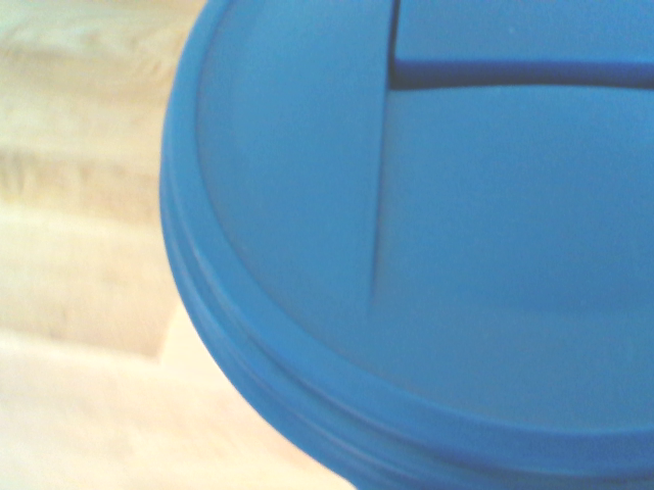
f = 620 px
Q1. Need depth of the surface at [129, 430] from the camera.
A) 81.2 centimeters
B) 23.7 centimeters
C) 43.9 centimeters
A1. C) 43.9 centimeters

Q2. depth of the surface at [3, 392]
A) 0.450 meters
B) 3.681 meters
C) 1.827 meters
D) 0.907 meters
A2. A) 0.450 meters

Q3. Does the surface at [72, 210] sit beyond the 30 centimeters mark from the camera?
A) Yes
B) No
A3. A) Yes

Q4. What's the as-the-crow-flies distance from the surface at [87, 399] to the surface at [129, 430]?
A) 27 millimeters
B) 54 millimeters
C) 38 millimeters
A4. C) 38 millimeters

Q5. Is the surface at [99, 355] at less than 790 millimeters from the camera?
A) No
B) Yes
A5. B) Yes

